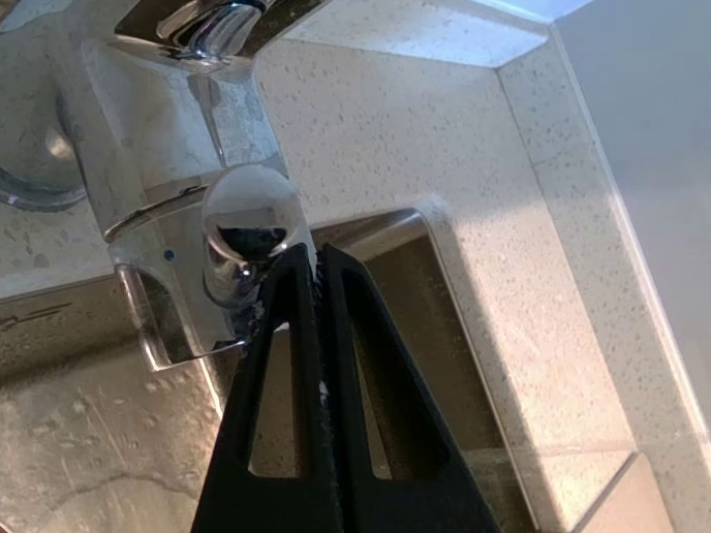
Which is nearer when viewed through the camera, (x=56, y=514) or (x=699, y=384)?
(x=56, y=514)

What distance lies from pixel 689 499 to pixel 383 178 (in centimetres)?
36.9

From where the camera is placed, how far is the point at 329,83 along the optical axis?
42.2 cm

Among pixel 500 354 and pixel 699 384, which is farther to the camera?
pixel 699 384

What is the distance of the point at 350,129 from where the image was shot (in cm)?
41.9

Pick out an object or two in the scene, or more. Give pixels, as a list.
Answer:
- lever (253,219)

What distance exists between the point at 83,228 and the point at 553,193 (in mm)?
440

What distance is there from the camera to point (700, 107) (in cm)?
54.7

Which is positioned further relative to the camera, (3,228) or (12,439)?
(12,439)

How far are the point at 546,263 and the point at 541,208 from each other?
0.188ft

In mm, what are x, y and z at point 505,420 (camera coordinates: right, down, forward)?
(96, 100, 450)

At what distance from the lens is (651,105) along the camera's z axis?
561 millimetres

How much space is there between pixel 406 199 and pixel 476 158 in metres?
0.12

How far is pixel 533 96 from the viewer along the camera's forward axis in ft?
1.96

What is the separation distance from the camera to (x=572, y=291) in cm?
58.1

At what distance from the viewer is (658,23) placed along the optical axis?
1.805ft

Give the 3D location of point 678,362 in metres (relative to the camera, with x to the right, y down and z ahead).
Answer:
(0.253, 0.077, 0.573)

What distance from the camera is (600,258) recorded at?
23.17 inches
